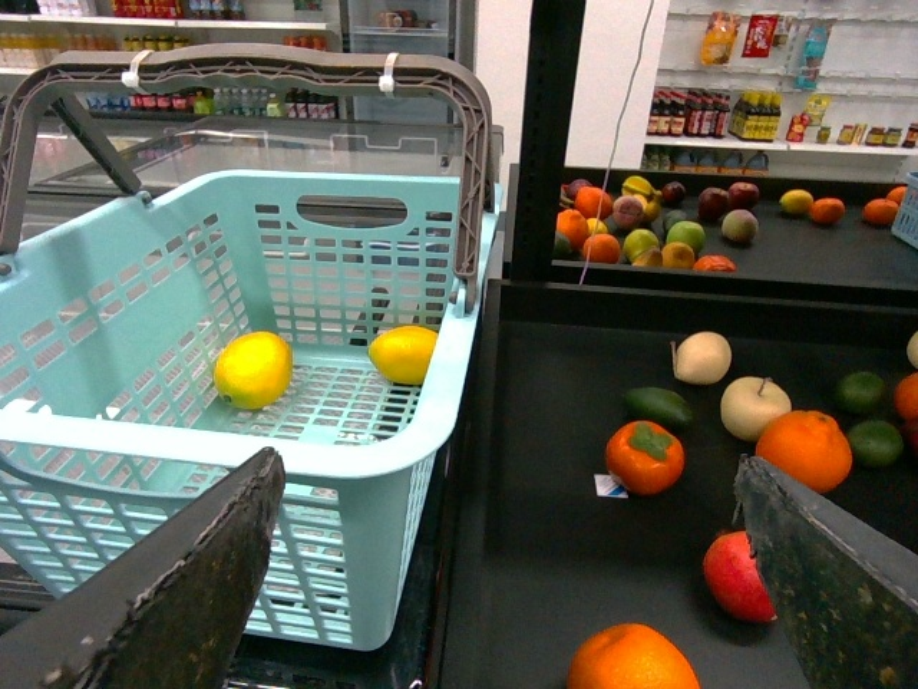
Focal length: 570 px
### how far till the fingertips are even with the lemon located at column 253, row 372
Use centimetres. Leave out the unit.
33.9

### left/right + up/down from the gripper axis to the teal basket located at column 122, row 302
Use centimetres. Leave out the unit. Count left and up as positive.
(+25.2, -10.6)

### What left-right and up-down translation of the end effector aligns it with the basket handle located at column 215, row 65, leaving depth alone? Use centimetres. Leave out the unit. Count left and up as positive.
(+14.1, +4.9)

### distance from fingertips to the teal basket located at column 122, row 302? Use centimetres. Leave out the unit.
40.4

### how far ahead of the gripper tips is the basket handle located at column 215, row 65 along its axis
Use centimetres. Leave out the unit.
27.1

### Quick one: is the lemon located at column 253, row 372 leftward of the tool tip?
yep

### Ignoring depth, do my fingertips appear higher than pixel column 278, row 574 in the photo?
yep

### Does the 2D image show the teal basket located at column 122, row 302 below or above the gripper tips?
above

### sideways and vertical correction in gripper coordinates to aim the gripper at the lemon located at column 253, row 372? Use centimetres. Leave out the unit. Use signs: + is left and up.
(+18.5, -19.3)

